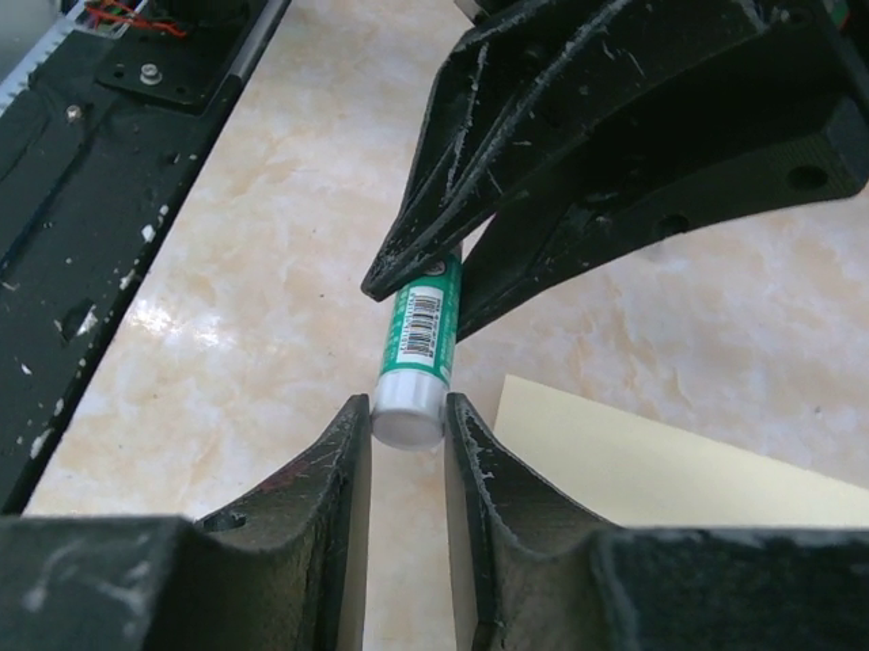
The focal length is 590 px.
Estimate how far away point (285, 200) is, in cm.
35.9
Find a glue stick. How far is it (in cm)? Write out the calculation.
Position in the image: (412, 389)
Edge pixels: (386, 343), (453, 352)
Span in pixels = √((453 − 386)² + (352 − 343)²) = 68 px
True span ≈ 1.8 cm
Distance = focal length × true span ÷ span in pixels = 590 × 1.8 ÷ 68 = 15.6 cm
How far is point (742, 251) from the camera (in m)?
0.407
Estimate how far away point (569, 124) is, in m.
0.135
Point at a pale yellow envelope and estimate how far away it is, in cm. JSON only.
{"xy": [652, 475], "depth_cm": 30.9}
